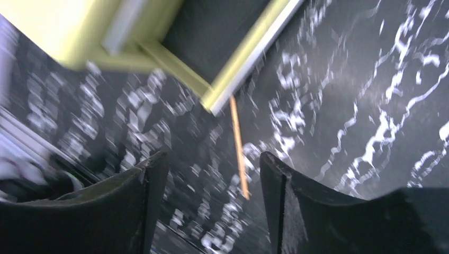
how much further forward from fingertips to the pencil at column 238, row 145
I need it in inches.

Approx. 4.6 inches

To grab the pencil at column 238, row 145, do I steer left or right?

Right

